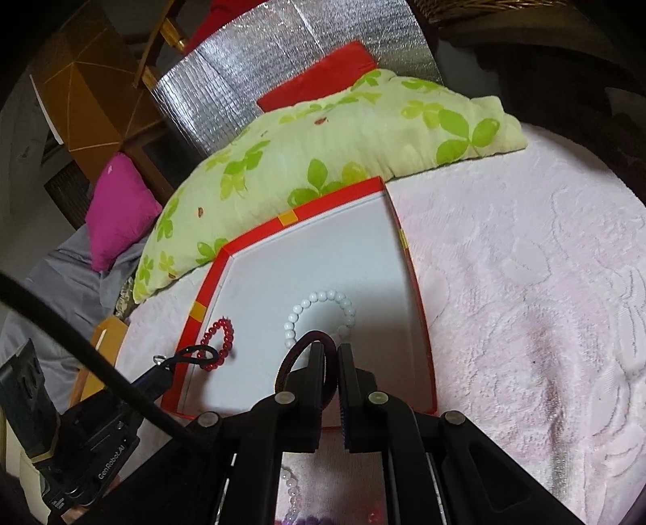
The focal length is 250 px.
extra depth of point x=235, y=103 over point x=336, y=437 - 55 centimeters.
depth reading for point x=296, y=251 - 30 centimeters.
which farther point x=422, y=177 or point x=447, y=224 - Point x=422, y=177.
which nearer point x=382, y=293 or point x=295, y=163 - Point x=382, y=293.
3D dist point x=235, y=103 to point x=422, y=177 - 82 centimeters.
